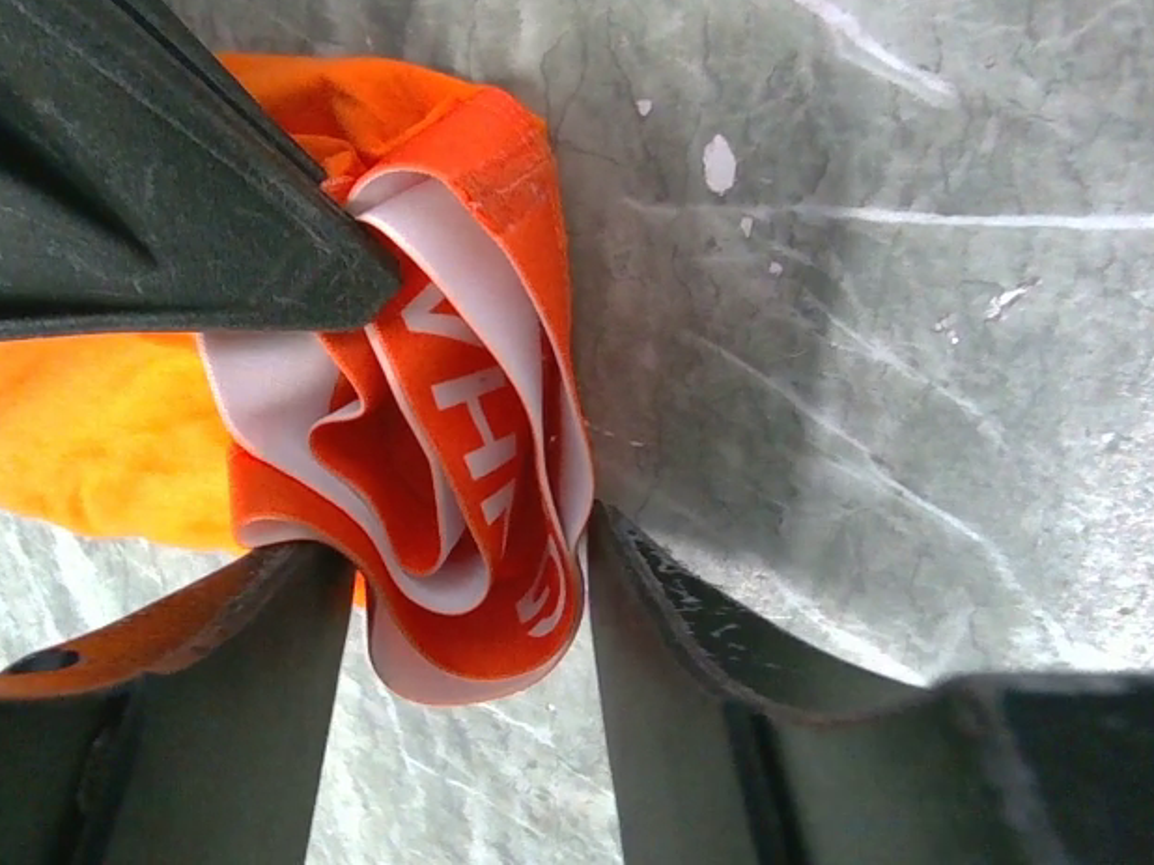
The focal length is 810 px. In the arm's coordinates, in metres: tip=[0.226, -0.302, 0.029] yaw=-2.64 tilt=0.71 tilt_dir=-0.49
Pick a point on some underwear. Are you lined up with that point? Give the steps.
Underwear: at (381, 439)
Going straight down, the gripper lands at: (471, 516)
Gap right in the picture: about -0.008 m
Gap up in the picture: about 0.018 m
Picture right, in the arm's axes = (cos(yaw), sin(yaw)) = (cos(-2.64), sin(-2.64)) = (-0.877, -0.481)
Picture up, in the arm's axes = (-sin(yaw), cos(yaw)) = (0.481, -0.877)
Move = gap right * picture right + gap up * picture up = -0.008 * (-0.877, -0.481) + 0.018 * (0.481, -0.877) = (0.016, -0.012) m
Target = tip + move = (0.226, -0.302) + (0.016, -0.012) = (0.242, -0.314) m
Length of the move = sqrt(0.016^2 + (-0.012)^2) = 0.02000 m
Lined up (within 0.02 m)? 0.02000 >= 0.02, so no
